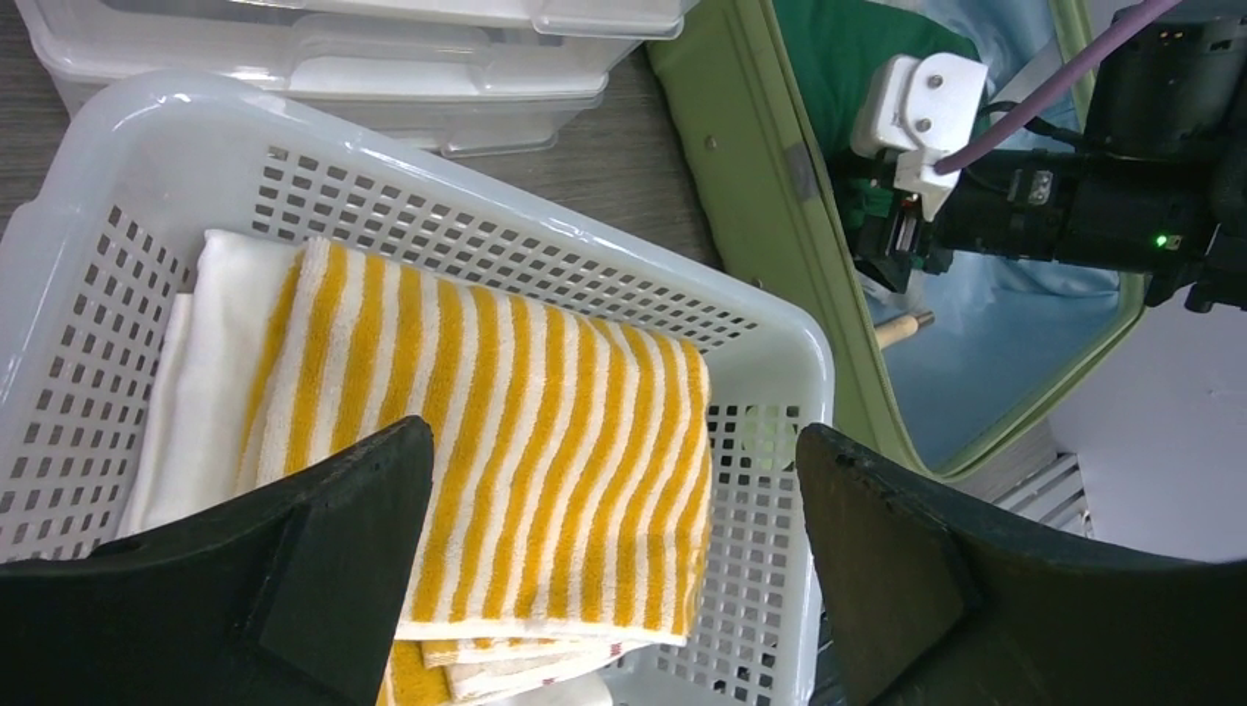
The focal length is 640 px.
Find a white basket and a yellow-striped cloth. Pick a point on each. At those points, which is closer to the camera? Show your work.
White basket: at (193, 153), depth ≈ 22.4 cm
Yellow-striped cloth: at (556, 396), depth ≈ 27.7 cm
Comparison: 22.4 < 27.7
Closer to the camera: white basket
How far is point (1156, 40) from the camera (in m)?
0.256
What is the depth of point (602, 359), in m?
0.290
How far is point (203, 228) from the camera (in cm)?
26.2
